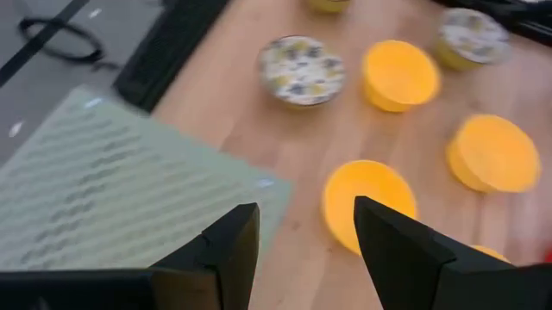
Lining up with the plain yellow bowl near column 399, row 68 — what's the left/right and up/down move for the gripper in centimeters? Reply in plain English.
18.9 cm to the right and 3.8 cm up to line up with the plain yellow bowl near column 399, row 68.
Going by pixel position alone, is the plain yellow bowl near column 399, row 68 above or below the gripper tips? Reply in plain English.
The plain yellow bowl near column 399, row 68 appears above the gripper tips in the image.
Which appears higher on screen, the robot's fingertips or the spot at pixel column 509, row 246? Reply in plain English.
The robot's fingertips are higher in the photo.
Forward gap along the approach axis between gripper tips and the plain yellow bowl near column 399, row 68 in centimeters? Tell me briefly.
Around 38.5 cm forward.
